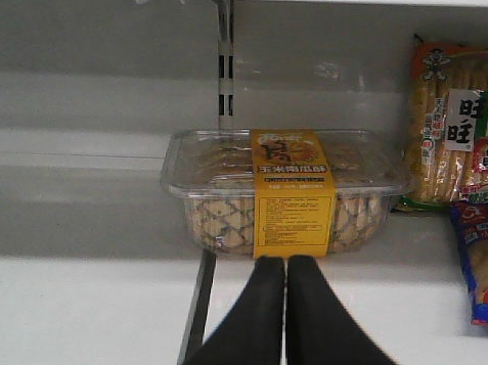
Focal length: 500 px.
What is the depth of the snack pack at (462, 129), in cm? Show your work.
Physical size ≈ 17.7 cm
Endpoints: (456, 200), (470, 47)
Size in pixels = √((470 − 456)² + (200 − 47)²) = 154 px
Distance = focal length × physical size / size in pixels = 500 × 17.7 / 154 = 57.5 cm
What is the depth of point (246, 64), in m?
0.618
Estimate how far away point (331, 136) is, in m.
0.569
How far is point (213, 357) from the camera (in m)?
0.075
